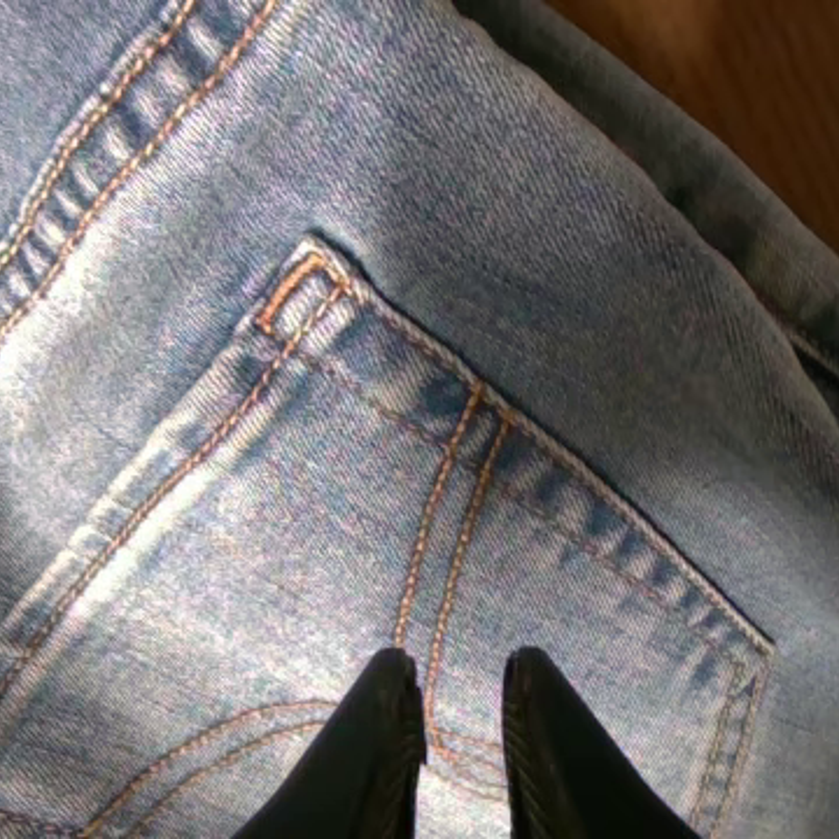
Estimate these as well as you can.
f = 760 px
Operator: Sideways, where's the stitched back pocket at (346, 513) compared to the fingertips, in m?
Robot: Probably 0.017 m left.
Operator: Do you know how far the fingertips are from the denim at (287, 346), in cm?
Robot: Approximately 5.1 cm.
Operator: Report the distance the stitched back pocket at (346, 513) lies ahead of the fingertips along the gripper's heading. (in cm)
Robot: Estimated 2.9 cm.
